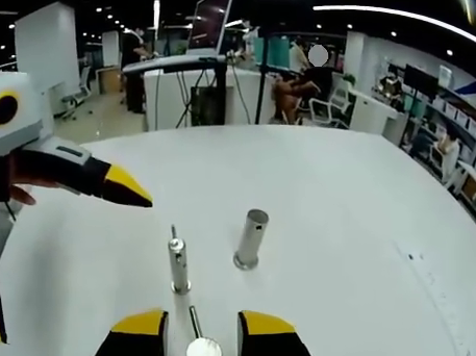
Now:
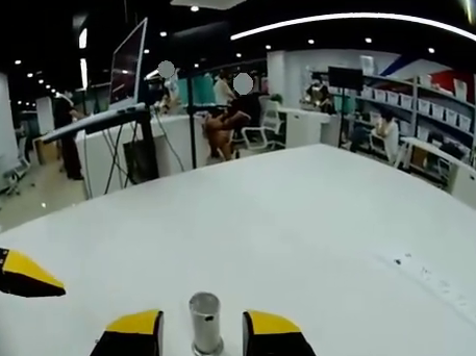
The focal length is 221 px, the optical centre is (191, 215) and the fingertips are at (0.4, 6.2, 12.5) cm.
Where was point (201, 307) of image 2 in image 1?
[254, 217]
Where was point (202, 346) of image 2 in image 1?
[243, 256]
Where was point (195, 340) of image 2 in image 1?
[238, 250]
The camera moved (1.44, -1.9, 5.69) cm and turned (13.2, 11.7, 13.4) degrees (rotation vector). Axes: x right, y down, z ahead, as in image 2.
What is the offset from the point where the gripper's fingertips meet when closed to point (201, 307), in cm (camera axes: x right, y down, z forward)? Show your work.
Same point in image 1: (254, 217)
Lens distortion: too large to triangulate
Depth ≈ 12.5 cm
Right of the camera ≈ 0.6 cm
Down from the camera ≈ 5.5 cm
From the fingertips = (right, down, depth) - fingertips = (0.6, 5.5, 12.5) - (0.4, 6.2, 12.5) = (0.2, -0.7, 0.0) cm
Between the fingers? yes
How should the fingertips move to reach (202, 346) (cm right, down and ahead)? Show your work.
Same point in image 1: (243, 256)
Lens distortion: too large to triangulate
Depth ≈ 14.3 cm
Right of the camera ≈ 0.8 cm
Down from the camera ≈ 9.7 cm
From the fingertips = (right, down, depth) - fingertips = (0.8, 9.7, 14.3) - (0.4, 6.2, 12.5) = (0.4, 3.5, 1.8) cm
Between the fingers? no
